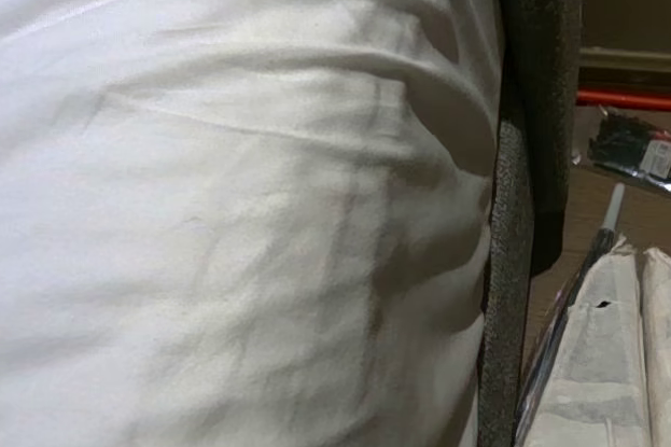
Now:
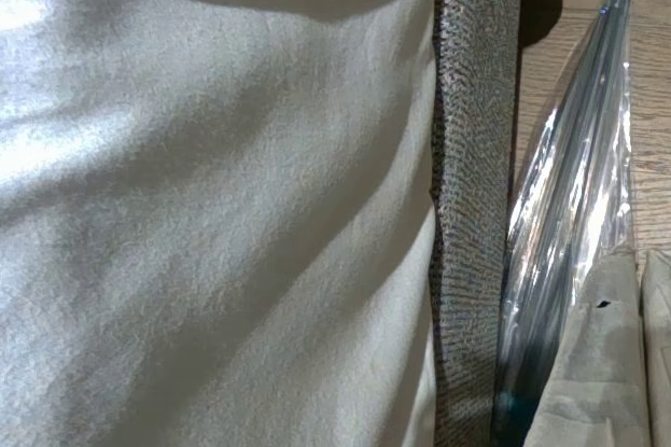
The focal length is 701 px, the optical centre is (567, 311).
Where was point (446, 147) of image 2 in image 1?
[491, 284]
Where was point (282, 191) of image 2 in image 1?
[435, 224]
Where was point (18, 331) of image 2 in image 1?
[370, 204]
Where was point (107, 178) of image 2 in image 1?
[397, 168]
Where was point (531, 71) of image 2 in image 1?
[537, 294]
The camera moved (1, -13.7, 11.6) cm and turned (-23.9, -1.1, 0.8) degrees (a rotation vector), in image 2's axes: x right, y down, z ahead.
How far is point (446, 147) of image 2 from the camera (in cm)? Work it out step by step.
Same point in image 1: (491, 284)
Lens distortion: small
Corrected for the turn = (491, 284) rotated by (23.9, 1.1, -0.8) degrees = (494, -31)
Parallax in y = -31 - 147 = -178 px
Pixels from centre = -31 - 311 = -342 px
Depth = (focal length × move down - pixels from centre × move ahead) / parallax = (701 × (-13.7) - (-342) × 11.6) / (-178) = (-9603.7 - (-3967.2)) / (-178) = -5636.5 / (-178) = 31.7 cm
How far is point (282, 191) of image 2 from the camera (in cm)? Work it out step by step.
Same point in image 1: (435, 224)
Lens distortion: small
Corrected for the turn = (435, 224) rotated by (23.9, 1.1, -0.8) degrees = (426, -106)
Parallax in y = -106 - 191 = -297 px
Pixels from centre = -106 - 311 = -417 px
Depth = (focal length × move down - pixels from centre × move ahead) / parallax = (701 × (-13.7) - (-417) × 11.6) / (-297) = (-9603.7 - (-4837.2)) / (-297) = -4766.5 / (-297) = 16.0 cm
